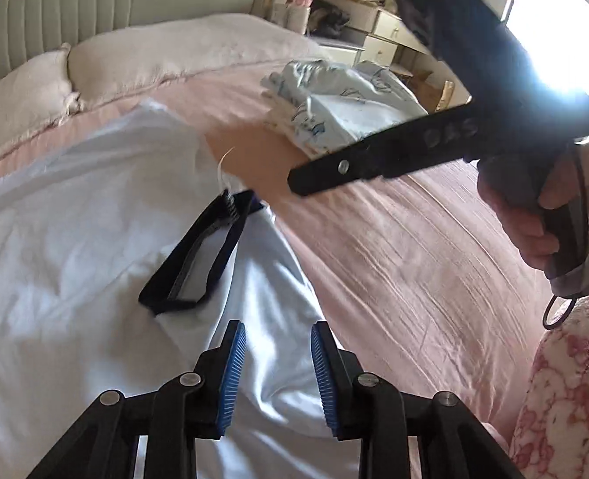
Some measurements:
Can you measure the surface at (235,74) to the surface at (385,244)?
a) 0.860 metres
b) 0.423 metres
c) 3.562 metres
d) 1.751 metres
b)

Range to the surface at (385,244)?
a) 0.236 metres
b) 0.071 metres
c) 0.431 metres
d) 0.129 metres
a)

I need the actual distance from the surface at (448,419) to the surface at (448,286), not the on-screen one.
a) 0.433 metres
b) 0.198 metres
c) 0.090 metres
b)

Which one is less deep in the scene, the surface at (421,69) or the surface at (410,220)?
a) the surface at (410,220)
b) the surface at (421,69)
a)

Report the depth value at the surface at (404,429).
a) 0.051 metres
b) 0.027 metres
a)

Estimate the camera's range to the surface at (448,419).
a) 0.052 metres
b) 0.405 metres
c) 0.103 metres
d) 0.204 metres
a)

